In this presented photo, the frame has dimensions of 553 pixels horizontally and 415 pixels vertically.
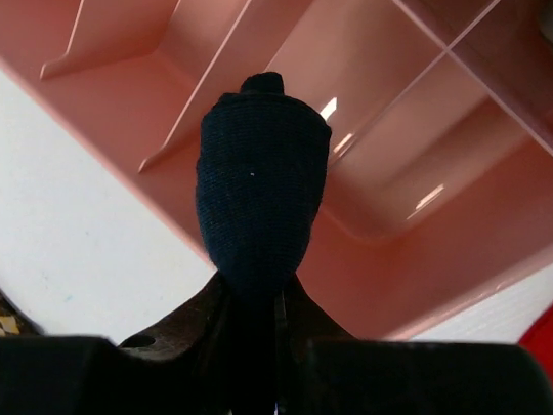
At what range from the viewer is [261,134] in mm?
118

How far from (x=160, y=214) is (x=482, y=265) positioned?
12.6cm

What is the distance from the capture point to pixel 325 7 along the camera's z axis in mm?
186

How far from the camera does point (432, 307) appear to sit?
146 mm

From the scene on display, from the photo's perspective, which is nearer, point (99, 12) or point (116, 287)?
point (99, 12)

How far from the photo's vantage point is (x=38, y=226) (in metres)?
0.361

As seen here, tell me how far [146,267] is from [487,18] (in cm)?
27.9

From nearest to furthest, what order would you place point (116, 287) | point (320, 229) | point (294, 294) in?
point (294, 294), point (320, 229), point (116, 287)

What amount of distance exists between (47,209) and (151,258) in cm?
10.8

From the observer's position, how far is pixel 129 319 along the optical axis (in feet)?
1.208

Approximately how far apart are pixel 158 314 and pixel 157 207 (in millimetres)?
207

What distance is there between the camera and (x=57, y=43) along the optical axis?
191 millimetres

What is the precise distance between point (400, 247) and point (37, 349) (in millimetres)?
193

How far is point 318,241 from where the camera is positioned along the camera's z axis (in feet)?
0.696

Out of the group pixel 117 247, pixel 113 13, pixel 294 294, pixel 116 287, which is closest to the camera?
pixel 294 294

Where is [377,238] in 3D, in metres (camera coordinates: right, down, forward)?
(0.056, 0.017, 0.224)

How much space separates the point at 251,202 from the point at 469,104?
0.402 ft

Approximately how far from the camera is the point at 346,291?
0.190m

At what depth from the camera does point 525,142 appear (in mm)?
178

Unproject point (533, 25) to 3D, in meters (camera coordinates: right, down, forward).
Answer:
(0.101, -0.071, 0.159)

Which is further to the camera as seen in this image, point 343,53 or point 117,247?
point 117,247

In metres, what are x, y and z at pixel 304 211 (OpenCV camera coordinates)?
(0.008, 0.001, 0.118)

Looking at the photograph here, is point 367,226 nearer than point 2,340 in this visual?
No
